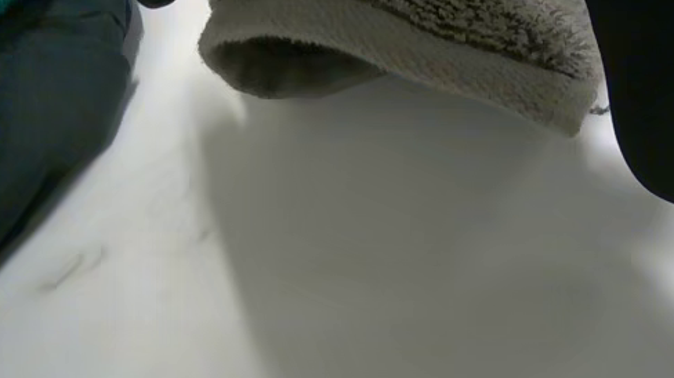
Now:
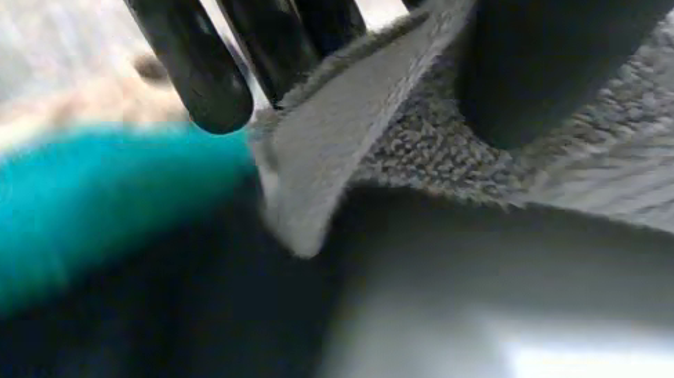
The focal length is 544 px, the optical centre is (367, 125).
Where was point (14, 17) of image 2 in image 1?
out of view
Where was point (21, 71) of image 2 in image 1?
out of view
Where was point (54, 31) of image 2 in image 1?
out of view
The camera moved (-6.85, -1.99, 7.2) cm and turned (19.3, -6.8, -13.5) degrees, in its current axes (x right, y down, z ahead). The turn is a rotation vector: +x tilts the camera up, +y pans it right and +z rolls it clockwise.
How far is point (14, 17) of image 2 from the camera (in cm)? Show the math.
Same point in image 1: out of view, so can't triangulate
Depth ≈ 57.2 cm
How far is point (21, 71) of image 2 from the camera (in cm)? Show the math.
Same point in image 1: out of view, so can't triangulate
Depth ≈ 59.1 cm
